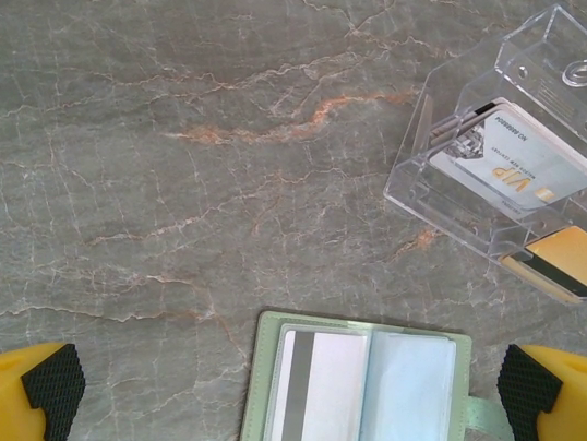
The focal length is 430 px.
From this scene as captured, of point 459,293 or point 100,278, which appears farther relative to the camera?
point 459,293

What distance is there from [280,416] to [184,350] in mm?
67

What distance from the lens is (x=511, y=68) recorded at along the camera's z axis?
246 millimetres

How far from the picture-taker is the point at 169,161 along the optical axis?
0.776ft

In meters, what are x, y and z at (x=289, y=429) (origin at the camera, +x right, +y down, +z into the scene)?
(-0.002, 0.120, 0.249)

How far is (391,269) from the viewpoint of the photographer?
29.0cm

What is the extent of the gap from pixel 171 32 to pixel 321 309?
7.35 inches

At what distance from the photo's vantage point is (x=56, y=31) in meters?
0.217

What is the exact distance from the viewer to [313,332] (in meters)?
0.260

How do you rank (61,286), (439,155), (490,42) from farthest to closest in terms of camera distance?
(490,42) > (439,155) > (61,286)

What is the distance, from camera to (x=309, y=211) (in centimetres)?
26.8

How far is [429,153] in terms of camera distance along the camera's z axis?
0.268 meters

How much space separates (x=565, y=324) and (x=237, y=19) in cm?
34.3

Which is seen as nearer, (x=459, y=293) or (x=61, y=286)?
(x=61, y=286)

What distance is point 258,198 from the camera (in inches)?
10.06

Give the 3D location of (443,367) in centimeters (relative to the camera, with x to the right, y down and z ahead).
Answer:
(10.0, 9.8, 29.0)

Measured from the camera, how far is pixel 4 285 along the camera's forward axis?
0.204 metres

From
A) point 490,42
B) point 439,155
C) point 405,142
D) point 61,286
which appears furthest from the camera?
point 490,42

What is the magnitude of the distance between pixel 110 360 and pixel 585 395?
0.211 meters

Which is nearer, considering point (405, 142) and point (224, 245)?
point (224, 245)

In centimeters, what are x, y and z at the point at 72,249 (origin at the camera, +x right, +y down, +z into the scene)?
(-11.2, 1.5, 21.6)

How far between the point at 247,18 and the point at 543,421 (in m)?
0.251

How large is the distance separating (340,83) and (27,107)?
183mm
